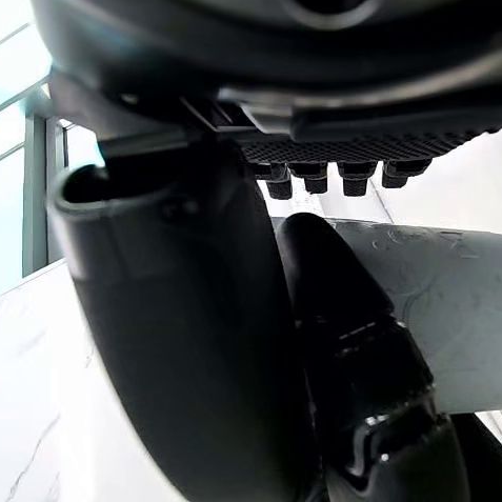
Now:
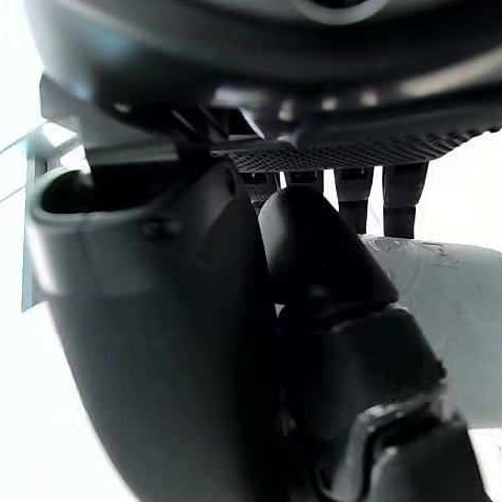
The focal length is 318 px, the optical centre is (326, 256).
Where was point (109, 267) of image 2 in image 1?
moved
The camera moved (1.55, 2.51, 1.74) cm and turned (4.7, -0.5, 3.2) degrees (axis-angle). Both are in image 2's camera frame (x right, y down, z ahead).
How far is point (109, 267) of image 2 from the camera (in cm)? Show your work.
Same point in image 1: it moved, so can't triangulate
Depth by eye ≈ 4.1 cm
